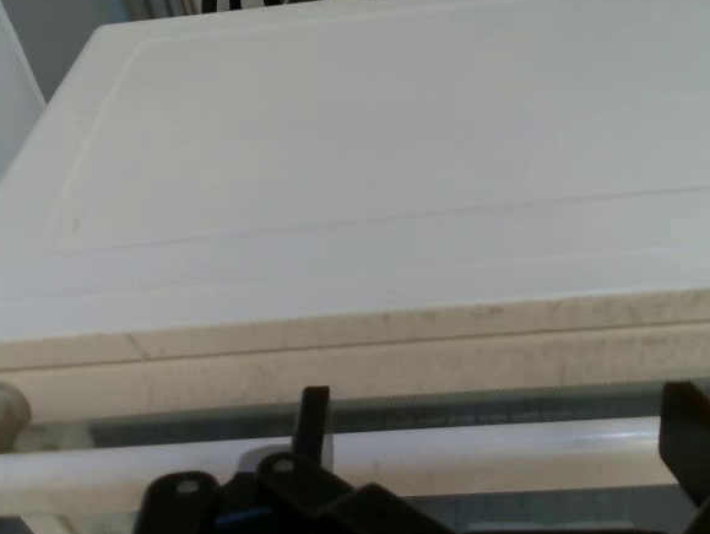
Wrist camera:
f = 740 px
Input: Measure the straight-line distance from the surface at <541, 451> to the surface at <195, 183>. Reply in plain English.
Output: They're about 0.203 m apart.
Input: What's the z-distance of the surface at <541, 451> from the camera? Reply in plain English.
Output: It's 0.241 m away.
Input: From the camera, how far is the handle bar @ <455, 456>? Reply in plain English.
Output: The depth is 0.244 m.
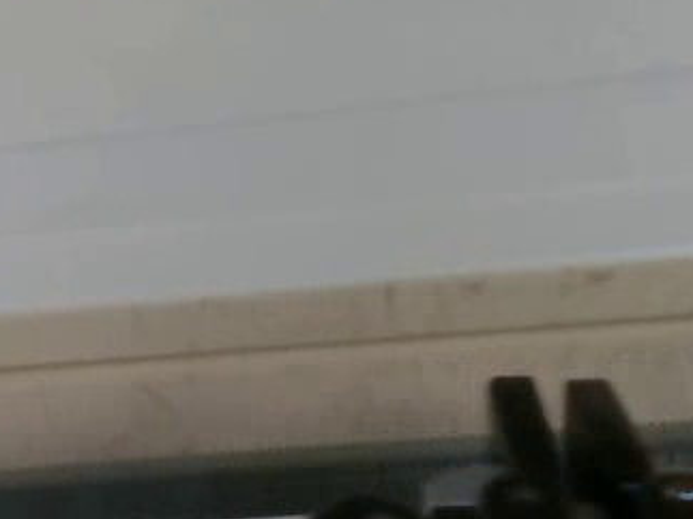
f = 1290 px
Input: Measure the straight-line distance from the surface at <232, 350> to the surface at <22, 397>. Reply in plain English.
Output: They're about 0.046 m apart.
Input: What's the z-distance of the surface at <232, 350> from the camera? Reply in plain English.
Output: It's 0.260 m away.
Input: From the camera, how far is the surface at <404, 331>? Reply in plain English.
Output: The depth is 0.256 m.
